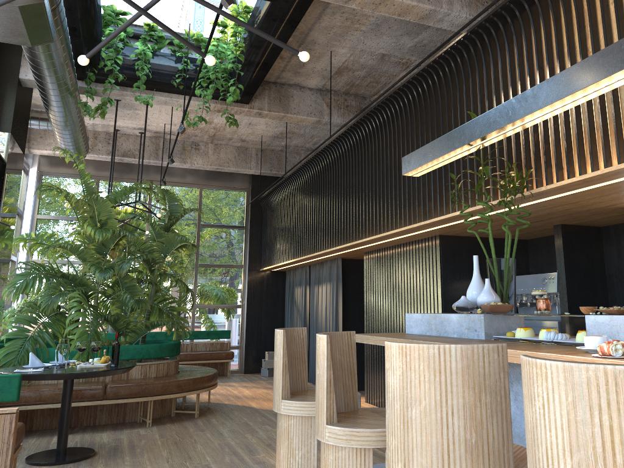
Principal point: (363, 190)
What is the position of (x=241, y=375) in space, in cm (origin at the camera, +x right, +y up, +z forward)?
(-234, -356, 1041)

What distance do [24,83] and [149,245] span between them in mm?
2508

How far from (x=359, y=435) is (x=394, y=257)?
14.7ft

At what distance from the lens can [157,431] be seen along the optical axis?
5.65 meters

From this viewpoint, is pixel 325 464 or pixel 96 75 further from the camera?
pixel 96 75

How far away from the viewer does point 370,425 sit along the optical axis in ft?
8.16

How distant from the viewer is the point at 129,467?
14.3 ft

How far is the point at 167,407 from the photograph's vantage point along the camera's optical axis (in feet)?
21.3

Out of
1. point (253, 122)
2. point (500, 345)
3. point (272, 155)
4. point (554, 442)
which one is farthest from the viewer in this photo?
point (272, 155)

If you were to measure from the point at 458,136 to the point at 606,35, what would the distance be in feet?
3.63

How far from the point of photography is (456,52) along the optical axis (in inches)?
189

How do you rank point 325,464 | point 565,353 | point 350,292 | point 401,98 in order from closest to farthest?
point 565,353
point 325,464
point 401,98
point 350,292

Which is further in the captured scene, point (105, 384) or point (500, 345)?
point (105, 384)

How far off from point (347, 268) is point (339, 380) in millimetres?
5837

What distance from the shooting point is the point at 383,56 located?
23.1ft

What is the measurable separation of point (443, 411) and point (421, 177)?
3.69m

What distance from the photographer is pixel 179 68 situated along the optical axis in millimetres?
6841

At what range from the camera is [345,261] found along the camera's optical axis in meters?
8.70

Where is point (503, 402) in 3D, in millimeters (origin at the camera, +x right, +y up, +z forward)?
(467, -707, 1806)

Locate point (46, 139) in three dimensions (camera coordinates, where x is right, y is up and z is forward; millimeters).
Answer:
(-5571, 903, 9487)

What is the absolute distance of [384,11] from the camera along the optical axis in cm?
509

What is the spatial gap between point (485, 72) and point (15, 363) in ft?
18.2

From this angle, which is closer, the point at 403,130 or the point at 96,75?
the point at 403,130
